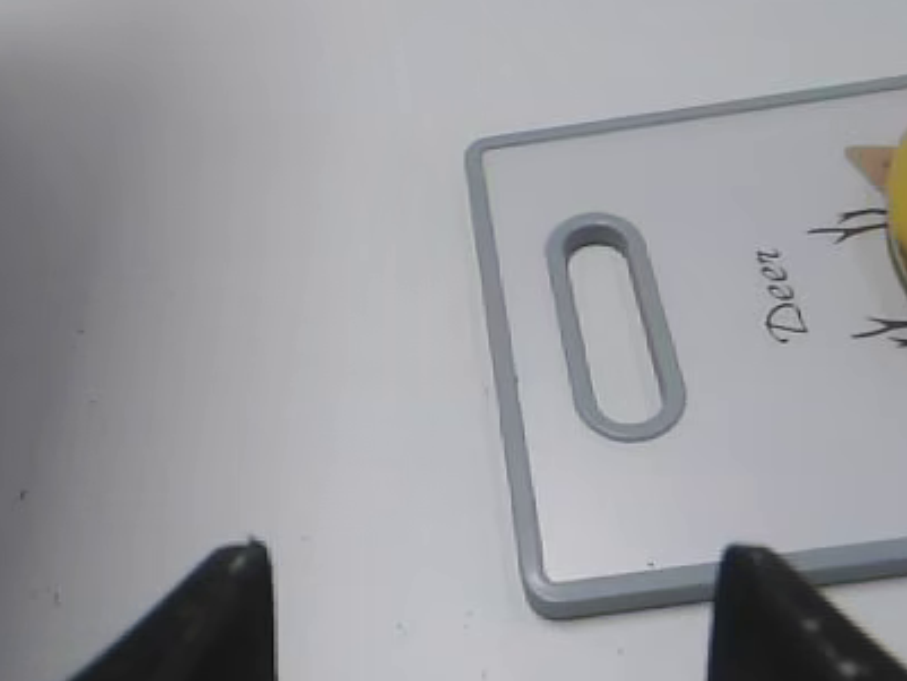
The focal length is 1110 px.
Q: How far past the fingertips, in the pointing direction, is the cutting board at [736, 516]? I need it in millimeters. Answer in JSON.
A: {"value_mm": 218}
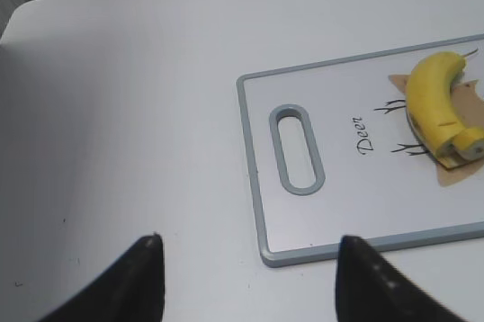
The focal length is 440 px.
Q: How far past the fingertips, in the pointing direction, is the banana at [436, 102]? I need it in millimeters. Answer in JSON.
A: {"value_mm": 285}
